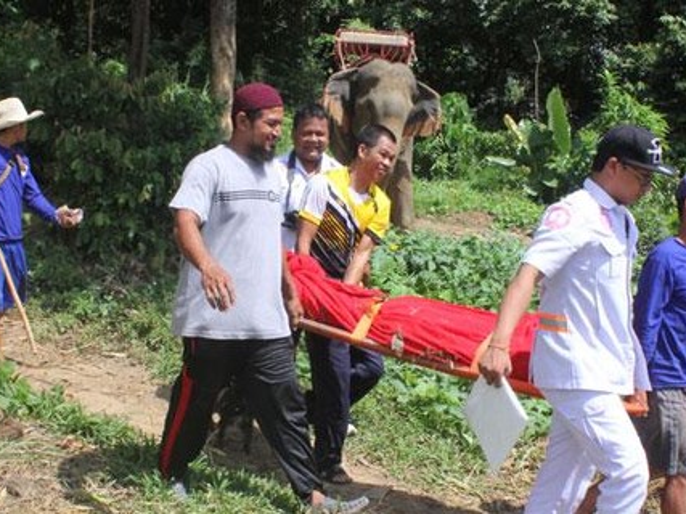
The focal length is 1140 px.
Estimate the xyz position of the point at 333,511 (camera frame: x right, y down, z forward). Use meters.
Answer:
(-0.04, 1.08, 4.86)

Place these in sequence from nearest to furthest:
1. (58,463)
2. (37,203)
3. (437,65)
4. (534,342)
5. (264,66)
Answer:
(534,342) < (58,463) < (37,203) < (264,66) < (437,65)

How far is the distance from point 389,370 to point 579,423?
2.92m

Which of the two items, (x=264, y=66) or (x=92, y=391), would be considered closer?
(x=92, y=391)

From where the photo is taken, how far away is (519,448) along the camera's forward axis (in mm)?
6140

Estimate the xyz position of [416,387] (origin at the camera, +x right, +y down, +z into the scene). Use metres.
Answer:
(0.43, 0.76, 6.64)

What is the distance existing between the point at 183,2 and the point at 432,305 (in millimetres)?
14189

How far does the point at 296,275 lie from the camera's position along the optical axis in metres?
5.15

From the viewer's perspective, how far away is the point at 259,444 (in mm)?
5916

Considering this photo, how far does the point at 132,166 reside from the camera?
8091 millimetres

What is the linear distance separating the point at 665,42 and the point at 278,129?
1545 centimetres

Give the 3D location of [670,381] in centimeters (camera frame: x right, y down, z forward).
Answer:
(131, 50, 453)

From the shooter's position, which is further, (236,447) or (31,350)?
(31,350)

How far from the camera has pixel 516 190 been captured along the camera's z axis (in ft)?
49.6

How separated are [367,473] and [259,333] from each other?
1.50 m

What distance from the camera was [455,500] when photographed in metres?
5.58

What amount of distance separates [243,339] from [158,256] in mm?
3830

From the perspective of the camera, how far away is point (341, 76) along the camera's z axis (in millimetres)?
10384

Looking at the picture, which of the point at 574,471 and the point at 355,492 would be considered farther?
the point at 355,492

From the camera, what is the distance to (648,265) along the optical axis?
453cm

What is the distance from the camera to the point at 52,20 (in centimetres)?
1828

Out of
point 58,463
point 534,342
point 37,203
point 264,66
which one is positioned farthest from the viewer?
point 264,66

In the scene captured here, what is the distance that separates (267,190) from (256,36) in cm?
1420
